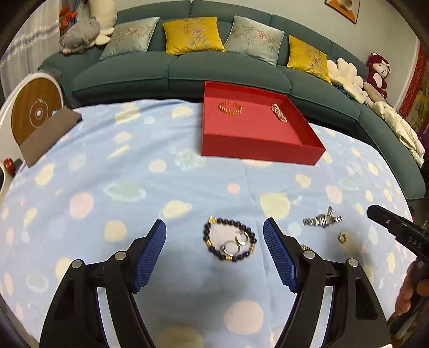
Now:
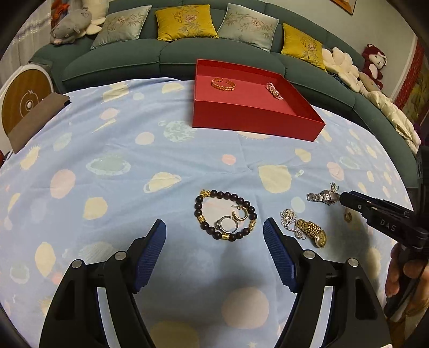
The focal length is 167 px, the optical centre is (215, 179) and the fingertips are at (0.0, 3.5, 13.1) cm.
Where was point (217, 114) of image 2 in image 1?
[224, 145]
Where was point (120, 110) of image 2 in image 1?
[132, 135]
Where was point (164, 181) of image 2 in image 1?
[177, 209]
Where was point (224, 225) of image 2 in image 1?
[227, 249]
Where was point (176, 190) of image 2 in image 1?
[187, 218]
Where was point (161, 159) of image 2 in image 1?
[173, 187]
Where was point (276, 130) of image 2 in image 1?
[278, 157]
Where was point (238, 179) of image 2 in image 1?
[241, 207]
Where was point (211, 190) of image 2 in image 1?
[217, 218]
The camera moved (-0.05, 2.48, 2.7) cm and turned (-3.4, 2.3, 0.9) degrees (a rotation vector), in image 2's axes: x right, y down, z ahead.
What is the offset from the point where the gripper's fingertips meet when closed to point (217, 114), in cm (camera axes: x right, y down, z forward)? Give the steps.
Same point in image 1: (224, 145)
Lens distortion: too large to triangulate
Depth ~ 22.6 cm
Right of the camera ~ 0.3 cm
Down from the camera ~ -9.5 cm
From the fingertips = (right, down, depth) - fingertips = (0.3, -9.5, 22.6) - (0.0, 3.5, 13.1) = (0.3, -13.0, 9.5) cm
Would the fingertips close on that exact spot? no
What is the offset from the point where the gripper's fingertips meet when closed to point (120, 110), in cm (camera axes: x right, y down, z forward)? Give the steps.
Same point in image 1: (132, 135)
Lens distortion: too large to triangulate
Depth ~ 24.9 cm
Right of the camera ~ -17.4 cm
Down from the camera ~ -12.6 cm
From the fingertips = (right, down, depth) - fingertips = (-17.4, -12.6, 24.9) - (0.0, 3.5, 13.1) = (-17.4, -16.1, 11.8) cm
Would the fingertips close on that exact spot? no
